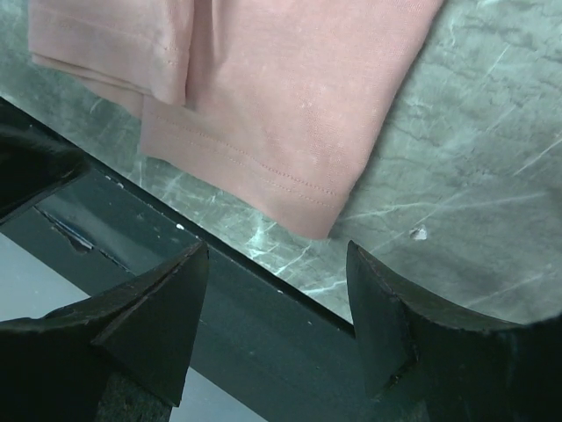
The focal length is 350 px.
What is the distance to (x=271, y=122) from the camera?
17.3cm

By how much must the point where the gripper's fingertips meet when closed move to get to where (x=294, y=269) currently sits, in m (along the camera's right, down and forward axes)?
(0.009, 0.018, 0.060)

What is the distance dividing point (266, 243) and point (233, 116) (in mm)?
77

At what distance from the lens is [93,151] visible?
0.237 m

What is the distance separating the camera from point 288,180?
17.4 centimetres

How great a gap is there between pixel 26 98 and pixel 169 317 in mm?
233

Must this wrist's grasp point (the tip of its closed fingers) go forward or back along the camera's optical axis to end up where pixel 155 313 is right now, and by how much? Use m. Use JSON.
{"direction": "back", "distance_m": 0.058}

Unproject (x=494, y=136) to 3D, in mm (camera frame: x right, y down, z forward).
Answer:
(89, -31, 147)

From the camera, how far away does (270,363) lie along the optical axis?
0.242 meters

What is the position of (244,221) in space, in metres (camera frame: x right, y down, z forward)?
(-0.026, 0.008, 0.211)

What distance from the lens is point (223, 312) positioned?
24.2 centimetres

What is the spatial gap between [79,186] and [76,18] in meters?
0.111

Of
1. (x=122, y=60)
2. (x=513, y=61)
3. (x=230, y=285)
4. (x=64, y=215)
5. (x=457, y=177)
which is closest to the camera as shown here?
(x=513, y=61)

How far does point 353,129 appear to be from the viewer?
15.8cm

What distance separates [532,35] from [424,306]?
119 millimetres

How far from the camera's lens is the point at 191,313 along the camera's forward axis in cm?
12.4

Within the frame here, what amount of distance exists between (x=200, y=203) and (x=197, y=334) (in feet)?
0.348

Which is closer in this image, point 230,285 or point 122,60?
point 122,60

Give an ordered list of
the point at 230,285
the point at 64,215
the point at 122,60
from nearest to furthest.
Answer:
the point at 122,60
the point at 230,285
the point at 64,215

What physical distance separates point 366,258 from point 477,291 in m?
0.088

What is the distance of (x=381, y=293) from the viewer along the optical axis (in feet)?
0.297

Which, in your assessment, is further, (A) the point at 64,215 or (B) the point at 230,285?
(A) the point at 64,215

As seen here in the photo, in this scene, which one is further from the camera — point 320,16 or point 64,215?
point 64,215

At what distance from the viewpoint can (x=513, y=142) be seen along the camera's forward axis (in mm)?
145

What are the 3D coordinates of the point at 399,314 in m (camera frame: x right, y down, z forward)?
(0.025, 0.023, 0.077)

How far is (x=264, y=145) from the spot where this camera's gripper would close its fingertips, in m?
0.059

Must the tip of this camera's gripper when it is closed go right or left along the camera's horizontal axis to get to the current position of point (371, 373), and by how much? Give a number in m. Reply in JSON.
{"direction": "right", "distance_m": 0.030}
